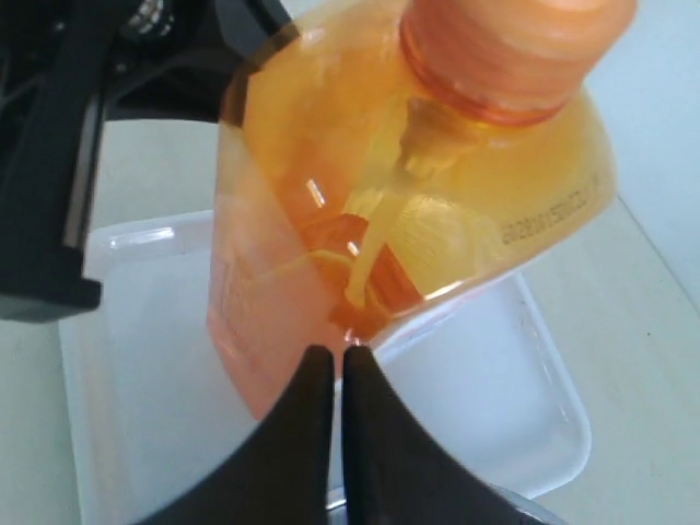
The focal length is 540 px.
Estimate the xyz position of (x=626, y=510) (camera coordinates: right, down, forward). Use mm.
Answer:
(153, 149, 300)

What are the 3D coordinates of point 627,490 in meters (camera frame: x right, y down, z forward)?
(0.156, 0.141, 0.305)

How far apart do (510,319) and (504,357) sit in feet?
0.082

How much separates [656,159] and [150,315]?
0.343m

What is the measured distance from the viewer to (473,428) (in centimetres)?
29.6

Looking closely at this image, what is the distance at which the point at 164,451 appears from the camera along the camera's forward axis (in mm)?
251

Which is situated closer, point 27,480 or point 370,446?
point 370,446

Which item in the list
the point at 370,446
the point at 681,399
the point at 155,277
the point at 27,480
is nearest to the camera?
the point at 370,446

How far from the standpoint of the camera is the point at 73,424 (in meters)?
0.246

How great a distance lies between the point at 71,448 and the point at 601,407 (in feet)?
0.939

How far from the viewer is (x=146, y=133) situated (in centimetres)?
33.3

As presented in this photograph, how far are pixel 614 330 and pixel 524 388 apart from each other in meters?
0.084

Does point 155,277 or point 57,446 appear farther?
point 155,277

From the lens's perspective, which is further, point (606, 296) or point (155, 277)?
point (606, 296)

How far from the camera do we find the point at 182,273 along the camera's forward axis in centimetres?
29.3

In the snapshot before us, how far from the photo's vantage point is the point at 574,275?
364mm

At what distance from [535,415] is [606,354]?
0.231 ft

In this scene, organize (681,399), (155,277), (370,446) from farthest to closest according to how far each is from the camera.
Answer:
(681,399) → (155,277) → (370,446)

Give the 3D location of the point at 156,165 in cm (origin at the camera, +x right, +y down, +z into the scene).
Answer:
(-11.5, -4.4, 32.4)

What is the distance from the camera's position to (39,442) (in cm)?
24.3

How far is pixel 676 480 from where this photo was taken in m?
0.316

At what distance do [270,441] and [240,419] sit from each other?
0.201 metres

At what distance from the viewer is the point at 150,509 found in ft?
0.785
